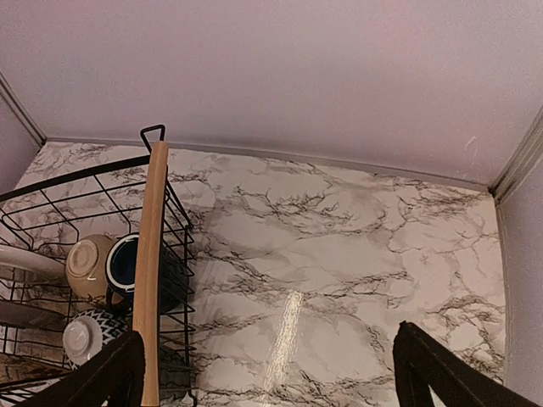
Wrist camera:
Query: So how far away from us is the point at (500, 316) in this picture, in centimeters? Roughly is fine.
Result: 31 centimeters
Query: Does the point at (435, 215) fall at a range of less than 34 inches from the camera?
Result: yes
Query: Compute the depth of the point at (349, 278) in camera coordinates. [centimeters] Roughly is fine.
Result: 39 centimeters
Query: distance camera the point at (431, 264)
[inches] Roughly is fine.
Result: 15 inches
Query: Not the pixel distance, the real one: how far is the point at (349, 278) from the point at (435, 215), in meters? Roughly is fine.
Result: 0.18 meters
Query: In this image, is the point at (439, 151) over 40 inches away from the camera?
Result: no
